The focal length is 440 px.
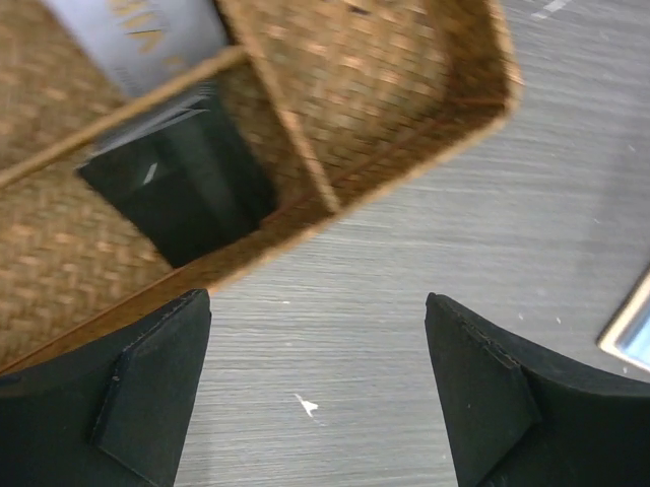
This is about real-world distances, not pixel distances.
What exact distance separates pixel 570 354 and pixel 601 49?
0.731 ft

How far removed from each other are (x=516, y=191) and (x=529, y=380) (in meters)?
0.24

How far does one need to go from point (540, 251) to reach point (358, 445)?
0.19 m

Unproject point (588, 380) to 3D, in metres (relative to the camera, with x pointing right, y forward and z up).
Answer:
(0.043, 0.071, -0.022)

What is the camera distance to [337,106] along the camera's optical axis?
24.0 cm

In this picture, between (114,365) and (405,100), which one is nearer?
(114,365)

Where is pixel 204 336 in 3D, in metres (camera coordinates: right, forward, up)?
(-0.039, 0.143, -0.030)

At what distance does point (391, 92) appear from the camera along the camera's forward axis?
0.802 feet

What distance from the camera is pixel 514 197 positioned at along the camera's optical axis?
0.29m

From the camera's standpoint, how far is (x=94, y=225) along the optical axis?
0.23 m

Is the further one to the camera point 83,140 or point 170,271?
point 170,271

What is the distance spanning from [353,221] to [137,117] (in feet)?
0.44

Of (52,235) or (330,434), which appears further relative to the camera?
(330,434)

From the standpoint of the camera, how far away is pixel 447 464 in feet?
1.16

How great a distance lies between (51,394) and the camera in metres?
0.06

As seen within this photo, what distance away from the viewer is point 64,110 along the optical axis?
8.38 inches

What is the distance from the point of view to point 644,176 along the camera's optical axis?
0.31m

